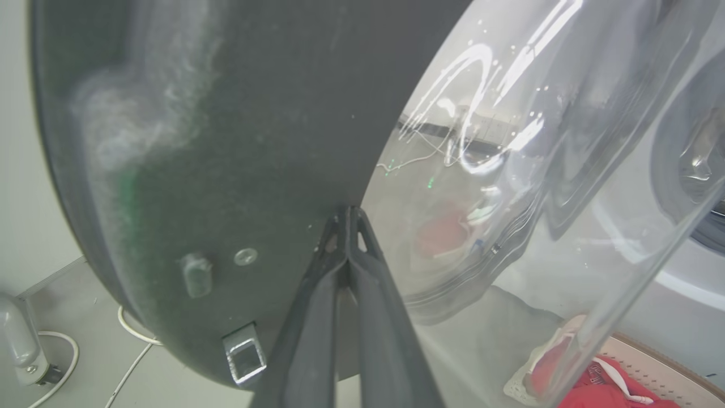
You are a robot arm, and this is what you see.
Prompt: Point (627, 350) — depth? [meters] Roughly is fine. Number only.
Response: 0.42

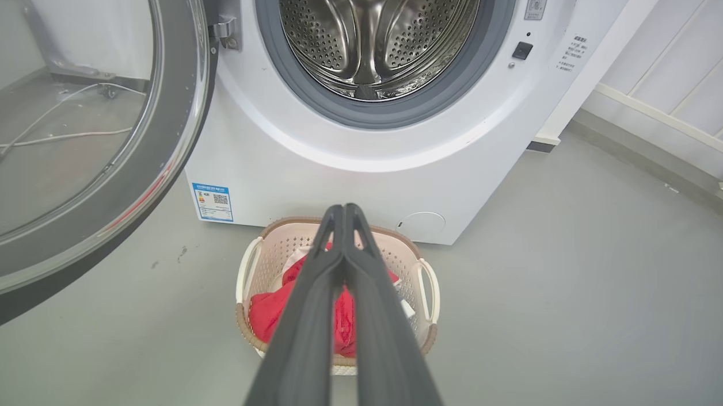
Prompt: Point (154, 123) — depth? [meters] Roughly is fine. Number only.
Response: 0.28

